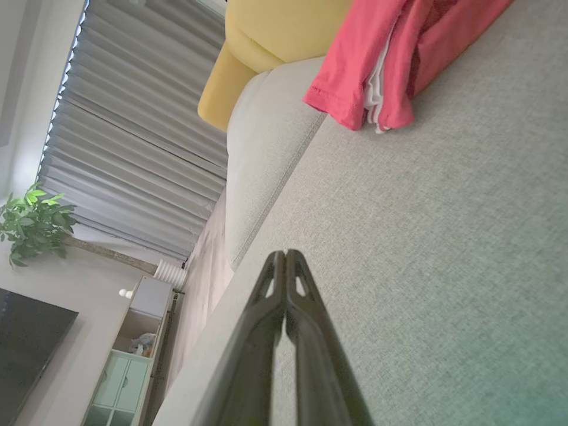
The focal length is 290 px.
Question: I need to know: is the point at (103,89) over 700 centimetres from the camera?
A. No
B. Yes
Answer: A

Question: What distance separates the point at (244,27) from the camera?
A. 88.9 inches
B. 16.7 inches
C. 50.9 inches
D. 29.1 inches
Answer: C

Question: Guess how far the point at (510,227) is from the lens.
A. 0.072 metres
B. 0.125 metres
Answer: B

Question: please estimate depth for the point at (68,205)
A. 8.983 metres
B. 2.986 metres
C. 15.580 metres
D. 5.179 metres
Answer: B

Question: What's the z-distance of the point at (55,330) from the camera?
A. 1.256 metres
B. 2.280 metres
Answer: B

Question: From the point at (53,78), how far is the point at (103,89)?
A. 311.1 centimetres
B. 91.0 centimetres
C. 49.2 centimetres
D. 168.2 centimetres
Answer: C

